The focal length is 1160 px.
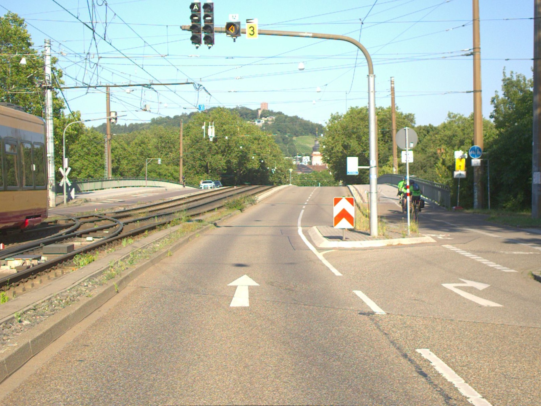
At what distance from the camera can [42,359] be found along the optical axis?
997 centimetres

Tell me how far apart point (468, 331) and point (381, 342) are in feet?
4.21

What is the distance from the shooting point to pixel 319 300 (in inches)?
598

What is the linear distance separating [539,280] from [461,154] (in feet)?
134

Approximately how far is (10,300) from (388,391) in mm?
6828

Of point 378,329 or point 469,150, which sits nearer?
point 378,329

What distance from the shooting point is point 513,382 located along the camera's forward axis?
9105mm

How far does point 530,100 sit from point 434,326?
41.6 m

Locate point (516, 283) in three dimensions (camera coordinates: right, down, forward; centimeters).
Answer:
(385, 125, 1817)

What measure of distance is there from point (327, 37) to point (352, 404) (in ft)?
75.8

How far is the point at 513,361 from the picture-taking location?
10029 mm

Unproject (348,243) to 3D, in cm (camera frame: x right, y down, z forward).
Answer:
(188, 98, 2823)

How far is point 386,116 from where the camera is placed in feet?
101

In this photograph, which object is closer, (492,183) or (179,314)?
(179,314)

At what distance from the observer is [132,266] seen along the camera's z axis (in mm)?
18628

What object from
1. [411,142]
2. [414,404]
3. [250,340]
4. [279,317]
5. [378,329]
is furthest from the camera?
[411,142]

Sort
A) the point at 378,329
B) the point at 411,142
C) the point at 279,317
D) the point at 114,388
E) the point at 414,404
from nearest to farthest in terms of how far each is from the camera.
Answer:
the point at 414,404 < the point at 114,388 < the point at 378,329 < the point at 279,317 < the point at 411,142

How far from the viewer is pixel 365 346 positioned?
11019 millimetres

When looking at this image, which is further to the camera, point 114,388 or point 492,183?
point 492,183

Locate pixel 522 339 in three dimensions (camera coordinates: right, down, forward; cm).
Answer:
(247, 133, 1138)

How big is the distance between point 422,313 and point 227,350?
387 centimetres

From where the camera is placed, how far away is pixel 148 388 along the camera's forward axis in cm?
866

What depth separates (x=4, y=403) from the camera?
799 centimetres
